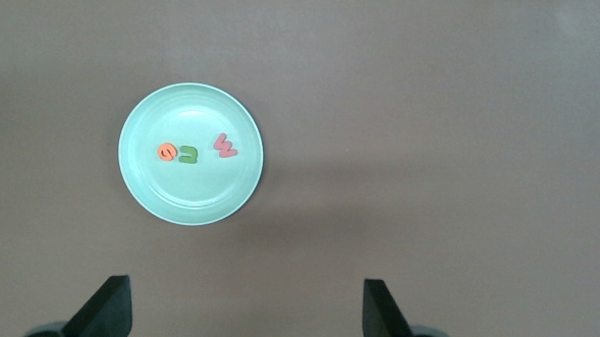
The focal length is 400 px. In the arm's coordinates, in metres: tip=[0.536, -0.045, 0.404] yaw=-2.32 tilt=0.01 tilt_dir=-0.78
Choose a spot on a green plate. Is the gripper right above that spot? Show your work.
Green plate: pixel (152, 187)
Where the gripper would land: (266, 156)
Gap right in the image ≈ -0.162 m
Gap up in the image ≈ -0.042 m
Image right, in the arm's axes = (cos(yaw), sin(yaw)) = (cos(-2.32), sin(-2.32)) = (-0.681, -0.732)
Image up, in the arm's axes = (-sin(yaw), cos(yaw)) = (0.732, -0.681)
Move = gap right * image right + gap up * image up = -0.162 * (-0.681, -0.732) + (-0.042) * (0.732, -0.681) = (0.080, 0.147) m
Target = tip + move = (0.536, -0.045) + (0.080, 0.147) = (0.616, 0.102) m
Distance to move = sqrt(0.080^2 + 0.147^2) = 0.167 m
Lined up (within 0.02 m)? 0.167 >= 0.02, so no
